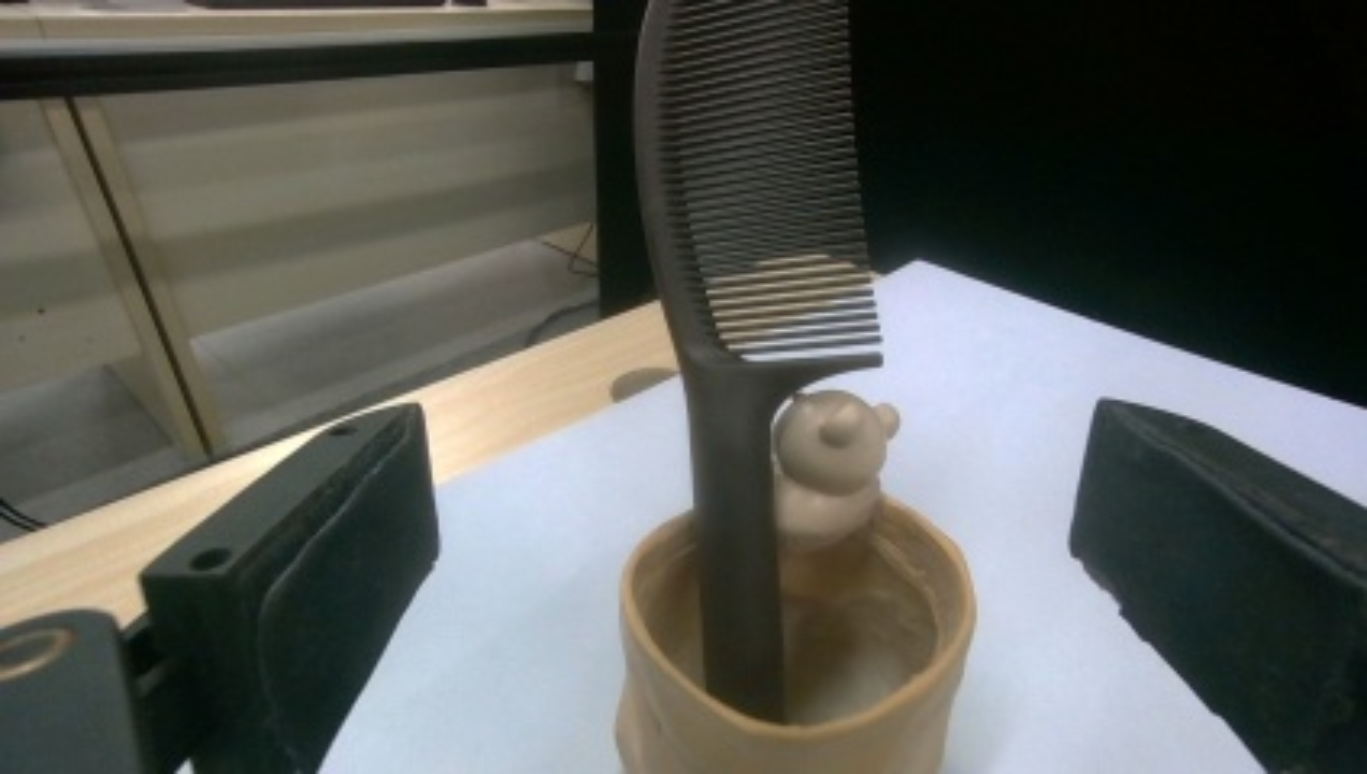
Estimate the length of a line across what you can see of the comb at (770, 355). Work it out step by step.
True size: about 4.2 cm
Edge pixels: (682, 364), (875, 345)
Apparent size = sqrt((875 - 682)^2 + (364 - 345)^2) = 194 px
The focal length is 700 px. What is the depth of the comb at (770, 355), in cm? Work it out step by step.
Distance = focal length * true size / apparent size = 700 * 4.2 / 194 = 15.2 cm
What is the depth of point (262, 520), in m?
0.065
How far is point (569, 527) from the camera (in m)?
0.262
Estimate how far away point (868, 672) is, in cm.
18.3
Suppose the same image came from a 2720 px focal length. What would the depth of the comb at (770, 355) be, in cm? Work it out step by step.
Distance = focal length * true size / apparent size = 2720 * 4.2 / 194 = 58.9 cm
